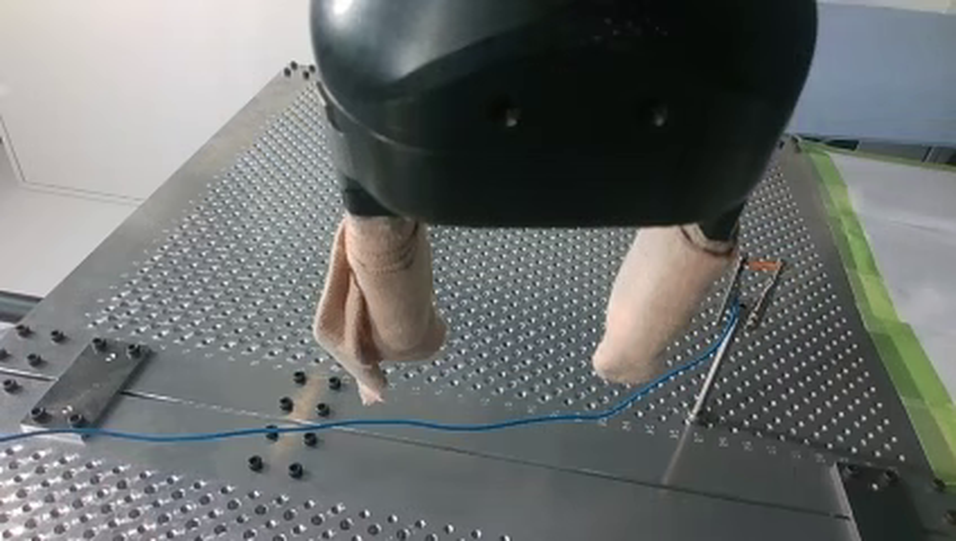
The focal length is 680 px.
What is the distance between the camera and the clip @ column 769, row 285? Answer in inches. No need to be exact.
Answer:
Depth: 20 in.
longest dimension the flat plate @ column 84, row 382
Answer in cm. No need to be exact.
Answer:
Roughly 9 cm at its longest.
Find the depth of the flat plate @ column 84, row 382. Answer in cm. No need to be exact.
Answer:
Its depth is about 55 cm.
